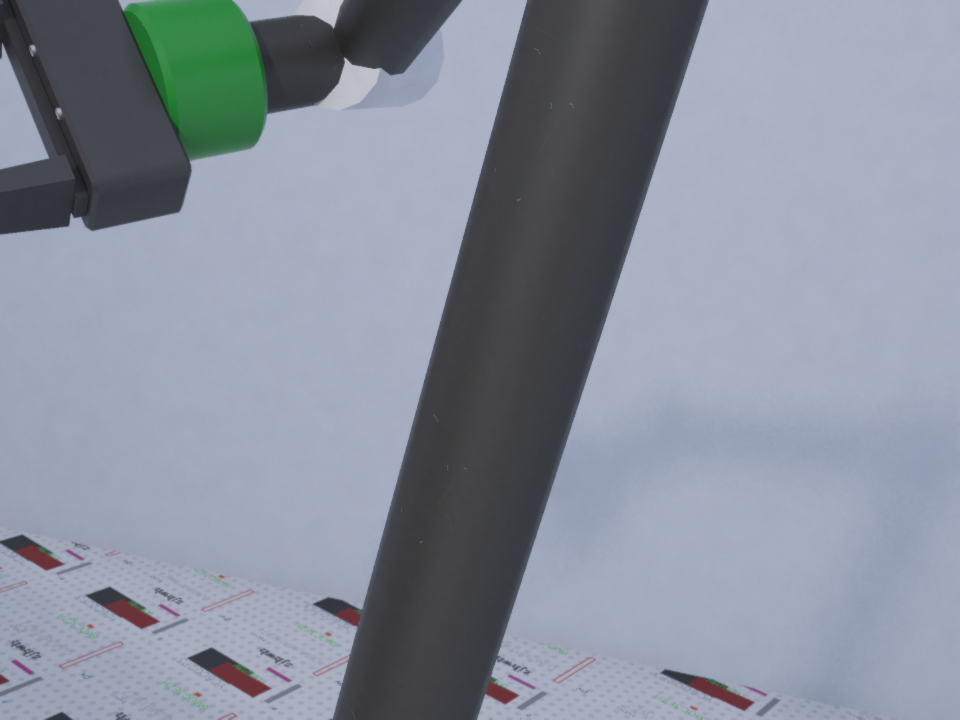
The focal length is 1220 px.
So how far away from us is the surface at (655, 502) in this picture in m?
2.38 m
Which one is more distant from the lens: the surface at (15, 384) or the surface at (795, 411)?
The surface at (15, 384)
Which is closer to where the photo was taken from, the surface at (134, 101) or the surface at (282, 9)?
The surface at (134, 101)
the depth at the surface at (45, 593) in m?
2.50 m
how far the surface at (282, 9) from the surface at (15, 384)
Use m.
1.03 m
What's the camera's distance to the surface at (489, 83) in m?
2.25 m
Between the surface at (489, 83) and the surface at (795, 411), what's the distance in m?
0.83 m
